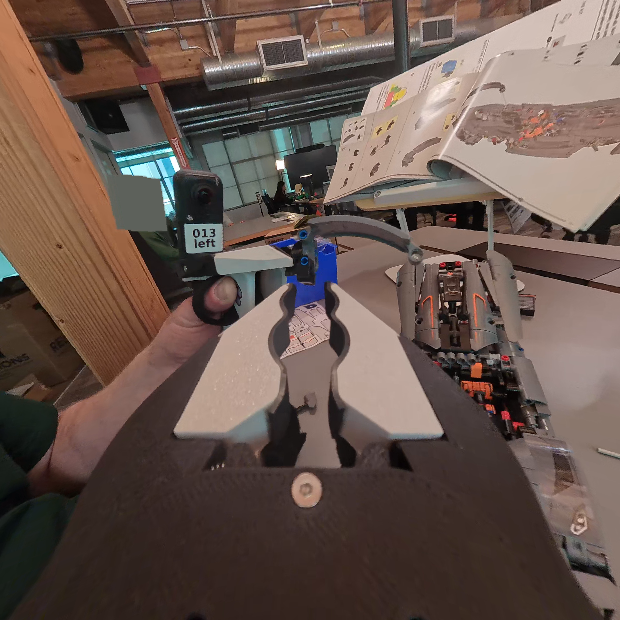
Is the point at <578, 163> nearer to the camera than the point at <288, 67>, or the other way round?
The point at <578, 163>
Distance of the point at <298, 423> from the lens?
28.1 cm
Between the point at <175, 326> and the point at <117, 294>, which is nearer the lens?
The point at <175, 326>
